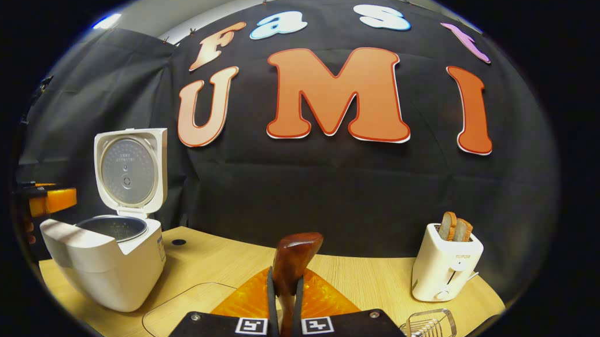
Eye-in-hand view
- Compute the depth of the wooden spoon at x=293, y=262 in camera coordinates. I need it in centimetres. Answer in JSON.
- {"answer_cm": 9.9}
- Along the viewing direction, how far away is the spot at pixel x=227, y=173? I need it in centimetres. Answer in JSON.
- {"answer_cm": 54.7}
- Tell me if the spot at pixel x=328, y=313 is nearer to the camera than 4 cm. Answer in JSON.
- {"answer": false}
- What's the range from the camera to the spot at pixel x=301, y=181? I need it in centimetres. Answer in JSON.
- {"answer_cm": 49.7}
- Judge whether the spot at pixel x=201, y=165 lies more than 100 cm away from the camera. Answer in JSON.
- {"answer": false}
